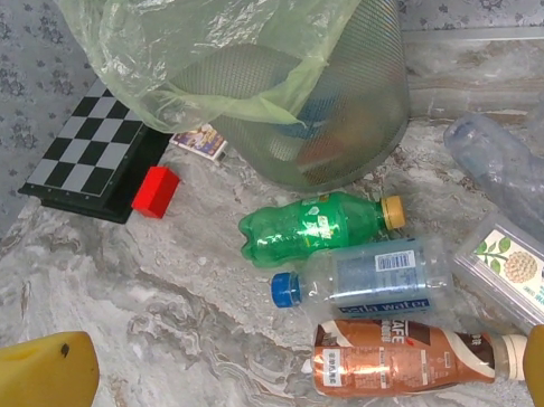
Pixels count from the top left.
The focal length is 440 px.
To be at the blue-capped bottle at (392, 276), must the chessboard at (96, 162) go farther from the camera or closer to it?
closer

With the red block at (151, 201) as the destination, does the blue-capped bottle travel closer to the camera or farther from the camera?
farther

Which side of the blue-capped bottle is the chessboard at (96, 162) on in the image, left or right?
left

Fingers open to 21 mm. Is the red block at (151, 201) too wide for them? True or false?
true

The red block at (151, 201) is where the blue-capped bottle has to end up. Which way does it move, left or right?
left

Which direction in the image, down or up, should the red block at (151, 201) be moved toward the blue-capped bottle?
down

